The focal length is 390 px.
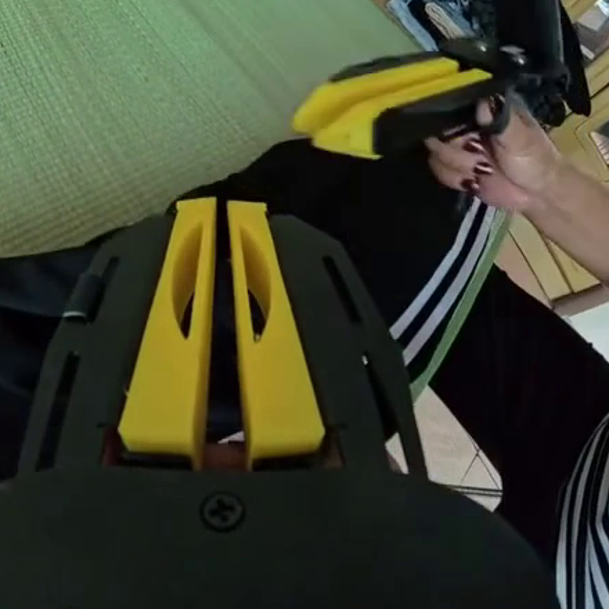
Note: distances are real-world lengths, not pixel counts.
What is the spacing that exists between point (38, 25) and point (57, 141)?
0.153m

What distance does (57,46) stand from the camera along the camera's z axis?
0.267 meters

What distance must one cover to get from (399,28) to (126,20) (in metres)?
0.574

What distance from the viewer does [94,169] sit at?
10.76 inches

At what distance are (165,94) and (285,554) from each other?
38.5cm

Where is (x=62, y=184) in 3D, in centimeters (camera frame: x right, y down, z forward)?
(-18.9, -8.9, 25.7)

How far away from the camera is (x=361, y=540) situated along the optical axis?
0.178 feet

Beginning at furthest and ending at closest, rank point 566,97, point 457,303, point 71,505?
point 566,97
point 457,303
point 71,505

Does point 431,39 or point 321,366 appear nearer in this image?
point 321,366

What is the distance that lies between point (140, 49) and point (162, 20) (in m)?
0.064

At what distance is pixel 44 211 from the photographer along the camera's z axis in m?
0.246

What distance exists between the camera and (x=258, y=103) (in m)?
0.386

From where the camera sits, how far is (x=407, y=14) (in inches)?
25.62

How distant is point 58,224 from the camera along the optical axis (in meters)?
0.251

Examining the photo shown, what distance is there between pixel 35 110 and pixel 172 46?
0.175 meters

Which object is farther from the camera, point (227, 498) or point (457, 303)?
point (457, 303)

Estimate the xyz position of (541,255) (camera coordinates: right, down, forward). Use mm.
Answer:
(1187, -185, 1783)

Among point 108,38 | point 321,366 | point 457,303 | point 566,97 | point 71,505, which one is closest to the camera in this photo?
point 71,505

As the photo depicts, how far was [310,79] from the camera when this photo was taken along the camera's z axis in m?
0.446

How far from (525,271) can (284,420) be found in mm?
2067

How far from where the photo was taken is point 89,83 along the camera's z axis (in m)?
0.282

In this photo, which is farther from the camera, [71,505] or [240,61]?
[240,61]

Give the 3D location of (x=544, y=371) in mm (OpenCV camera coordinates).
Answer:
(318, 100, 479)
